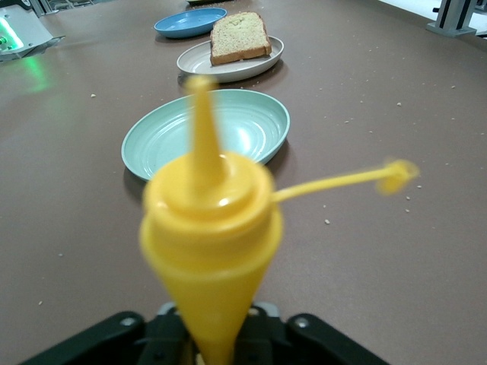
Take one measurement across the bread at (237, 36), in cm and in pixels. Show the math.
Real size ≈ 11.0 cm
Edge pixels: (210, 42), (266, 31)
Size in pixels = √((266 − 210)² + (42 − 31)²) = 57 px
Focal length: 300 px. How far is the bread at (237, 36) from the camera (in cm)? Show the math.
Depth = focal length × real size / size in pixels = 300 × 11.0 / 57 = 57.9 cm
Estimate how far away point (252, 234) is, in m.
0.086
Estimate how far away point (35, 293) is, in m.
0.241
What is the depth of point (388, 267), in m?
0.216
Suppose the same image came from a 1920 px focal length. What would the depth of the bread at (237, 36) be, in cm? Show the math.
Depth = focal length × real size / size in pixels = 1920 × 11.0 / 57 = 370.5 cm
